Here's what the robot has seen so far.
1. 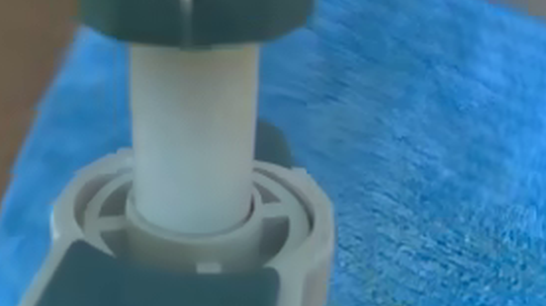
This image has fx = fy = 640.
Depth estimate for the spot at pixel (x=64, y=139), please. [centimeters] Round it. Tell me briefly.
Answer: Depth: 30 cm.
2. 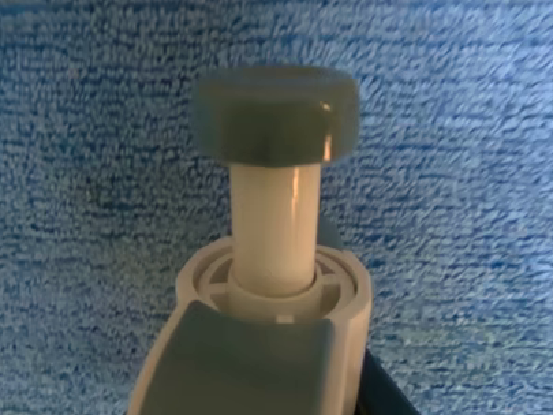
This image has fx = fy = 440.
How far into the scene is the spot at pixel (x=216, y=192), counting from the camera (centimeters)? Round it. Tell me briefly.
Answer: Maybe 10 cm.
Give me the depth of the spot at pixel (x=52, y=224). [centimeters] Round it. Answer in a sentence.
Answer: I'd estimate 11 cm.
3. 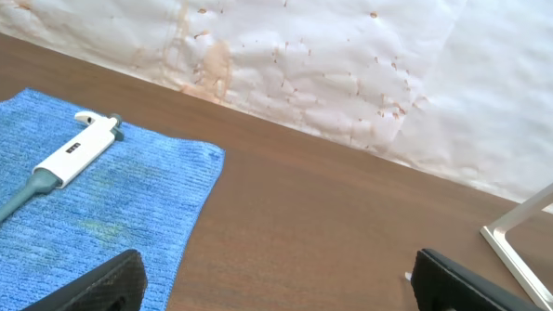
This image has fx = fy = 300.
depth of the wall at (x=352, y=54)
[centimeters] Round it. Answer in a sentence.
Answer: It's 56 cm away.
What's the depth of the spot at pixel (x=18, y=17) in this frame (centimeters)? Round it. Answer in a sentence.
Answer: The camera is 54 cm from the spot at pixel (x=18, y=17).
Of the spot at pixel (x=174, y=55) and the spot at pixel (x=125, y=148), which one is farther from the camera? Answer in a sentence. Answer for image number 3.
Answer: The farther one is the spot at pixel (x=174, y=55).
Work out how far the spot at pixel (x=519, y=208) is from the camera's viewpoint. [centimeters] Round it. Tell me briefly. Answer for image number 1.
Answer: 27 cm.
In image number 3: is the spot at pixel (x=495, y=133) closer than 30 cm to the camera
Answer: no
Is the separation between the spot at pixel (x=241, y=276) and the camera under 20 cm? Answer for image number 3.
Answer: no
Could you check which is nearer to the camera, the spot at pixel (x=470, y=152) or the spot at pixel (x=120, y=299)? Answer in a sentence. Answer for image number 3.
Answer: That would be the spot at pixel (x=120, y=299).
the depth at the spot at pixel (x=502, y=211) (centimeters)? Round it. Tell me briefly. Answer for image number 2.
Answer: Roughly 10 cm.
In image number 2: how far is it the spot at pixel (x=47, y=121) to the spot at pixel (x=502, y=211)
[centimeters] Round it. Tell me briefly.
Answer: Around 11 cm.
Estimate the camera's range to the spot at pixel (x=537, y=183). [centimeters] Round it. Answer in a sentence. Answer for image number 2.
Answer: It's roughly 10 cm from the lens.
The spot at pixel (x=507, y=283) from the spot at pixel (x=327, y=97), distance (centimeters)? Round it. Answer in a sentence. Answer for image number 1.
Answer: That's roughly 10 cm.
